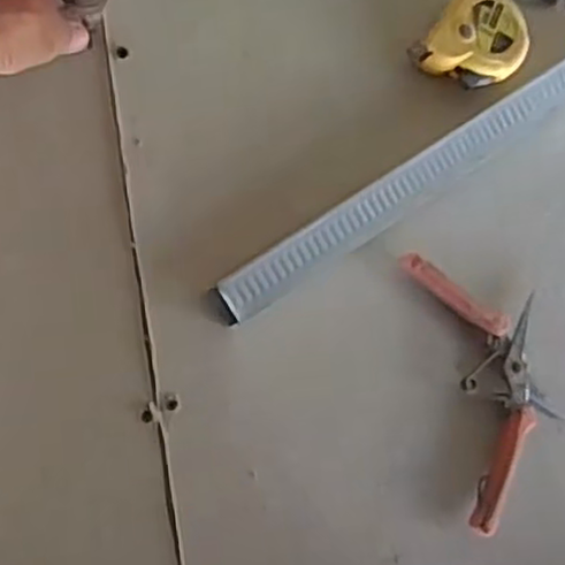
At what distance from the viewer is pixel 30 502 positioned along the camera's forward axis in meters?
0.46

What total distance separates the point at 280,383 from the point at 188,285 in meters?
0.09

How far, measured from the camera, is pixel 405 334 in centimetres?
55.6

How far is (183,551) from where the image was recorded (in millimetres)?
480

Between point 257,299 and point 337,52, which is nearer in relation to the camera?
point 257,299

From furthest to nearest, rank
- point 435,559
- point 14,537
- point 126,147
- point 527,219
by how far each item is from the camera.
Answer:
point 527,219 > point 435,559 > point 126,147 > point 14,537

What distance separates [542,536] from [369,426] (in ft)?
0.53

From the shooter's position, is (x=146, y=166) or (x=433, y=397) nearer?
(x=146, y=166)

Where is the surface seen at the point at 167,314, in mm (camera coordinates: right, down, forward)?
(-71, 20, 491)

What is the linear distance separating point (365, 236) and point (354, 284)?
0.108ft

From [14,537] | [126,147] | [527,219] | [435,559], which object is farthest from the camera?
[527,219]

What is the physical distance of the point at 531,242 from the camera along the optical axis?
24.06 inches

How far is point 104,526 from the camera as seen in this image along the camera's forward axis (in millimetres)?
468

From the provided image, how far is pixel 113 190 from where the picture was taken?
19.39 inches

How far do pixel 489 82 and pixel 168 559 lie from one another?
1.299ft

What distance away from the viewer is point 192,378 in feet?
1.62

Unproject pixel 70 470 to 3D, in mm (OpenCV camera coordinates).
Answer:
(-126, 112, 466)

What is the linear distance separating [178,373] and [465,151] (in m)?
0.26

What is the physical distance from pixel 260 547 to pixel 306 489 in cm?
4.7

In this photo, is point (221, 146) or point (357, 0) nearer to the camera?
point (221, 146)

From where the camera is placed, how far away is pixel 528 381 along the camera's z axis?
0.59 metres

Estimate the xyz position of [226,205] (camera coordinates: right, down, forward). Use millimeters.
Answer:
(-37, -50, 516)

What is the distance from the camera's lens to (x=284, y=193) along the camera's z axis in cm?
53.9
